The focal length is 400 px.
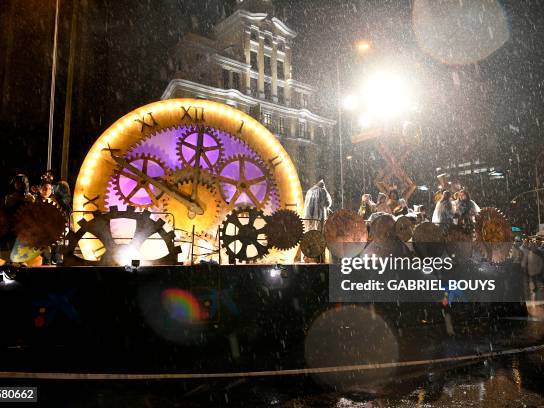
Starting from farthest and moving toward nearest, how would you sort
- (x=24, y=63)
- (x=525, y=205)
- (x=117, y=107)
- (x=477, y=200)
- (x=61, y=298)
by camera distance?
(x=525, y=205), (x=477, y=200), (x=117, y=107), (x=24, y=63), (x=61, y=298)

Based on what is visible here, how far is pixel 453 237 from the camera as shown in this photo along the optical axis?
8.31 m

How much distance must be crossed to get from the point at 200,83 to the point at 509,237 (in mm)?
36348

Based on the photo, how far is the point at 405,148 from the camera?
13992mm

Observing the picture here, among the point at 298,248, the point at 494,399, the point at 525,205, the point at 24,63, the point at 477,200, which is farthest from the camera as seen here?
the point at 525,205

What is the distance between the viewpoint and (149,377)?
5.01m

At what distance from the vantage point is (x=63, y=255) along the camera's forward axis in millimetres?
6505

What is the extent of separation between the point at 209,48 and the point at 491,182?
37071 millimetres

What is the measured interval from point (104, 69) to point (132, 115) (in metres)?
15.9

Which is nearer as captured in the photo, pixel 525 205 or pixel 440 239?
pixel 440 239

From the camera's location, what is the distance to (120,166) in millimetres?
8227

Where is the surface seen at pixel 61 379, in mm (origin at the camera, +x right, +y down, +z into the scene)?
(-2576, 2147, 4892)

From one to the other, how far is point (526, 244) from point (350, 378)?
13801 millimetres

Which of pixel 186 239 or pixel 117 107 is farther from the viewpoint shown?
pixel 117 107

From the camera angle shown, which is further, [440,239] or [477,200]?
[477,200]

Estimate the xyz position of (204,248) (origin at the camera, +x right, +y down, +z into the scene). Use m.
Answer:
(-1.33, 0.87, 7.85)

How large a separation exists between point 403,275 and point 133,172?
584 centimetres

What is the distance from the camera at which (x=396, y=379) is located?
4.92 m

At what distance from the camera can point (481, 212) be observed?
8.71 m

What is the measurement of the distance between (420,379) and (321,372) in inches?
48.1

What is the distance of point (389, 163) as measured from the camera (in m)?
13.4

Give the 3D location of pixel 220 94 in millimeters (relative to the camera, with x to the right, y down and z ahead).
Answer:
(-5264, -11191, 40777)

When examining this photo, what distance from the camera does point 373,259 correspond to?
7.69 meters
